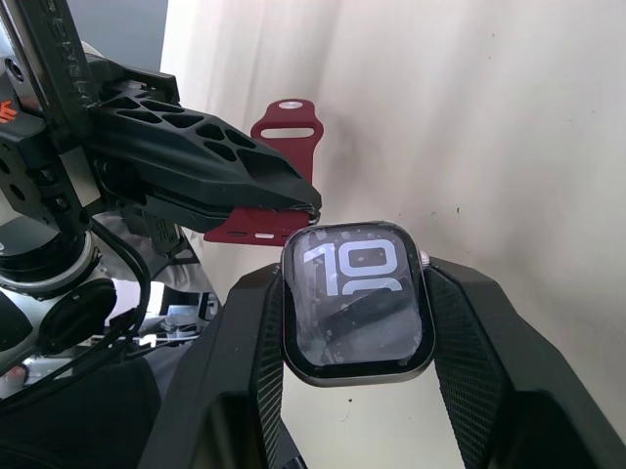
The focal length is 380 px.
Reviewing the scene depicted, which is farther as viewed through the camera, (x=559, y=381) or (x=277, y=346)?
(x=277, y=346)

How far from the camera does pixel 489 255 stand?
119 mm

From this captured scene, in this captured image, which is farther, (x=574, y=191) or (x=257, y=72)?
(x=257, y=72)

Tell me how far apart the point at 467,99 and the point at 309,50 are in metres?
0.126

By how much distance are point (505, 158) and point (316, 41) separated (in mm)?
145

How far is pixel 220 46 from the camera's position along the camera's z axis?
0.381 m

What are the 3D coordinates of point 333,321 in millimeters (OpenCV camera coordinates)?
(5, 20, 87)

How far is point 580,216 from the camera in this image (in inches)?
3.83

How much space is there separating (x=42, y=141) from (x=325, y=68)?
0.145 m

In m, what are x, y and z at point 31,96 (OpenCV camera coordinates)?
(-0.079, -0.038, 0.109)

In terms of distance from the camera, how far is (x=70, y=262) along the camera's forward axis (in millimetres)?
280

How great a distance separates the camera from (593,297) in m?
0.094

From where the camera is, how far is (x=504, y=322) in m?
0.067

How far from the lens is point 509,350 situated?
62mm

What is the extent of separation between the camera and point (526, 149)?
0.361 feet

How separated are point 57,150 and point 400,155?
117 mm

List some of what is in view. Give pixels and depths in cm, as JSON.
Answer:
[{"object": "maroon strap", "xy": [299, 150], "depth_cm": 15.3}]
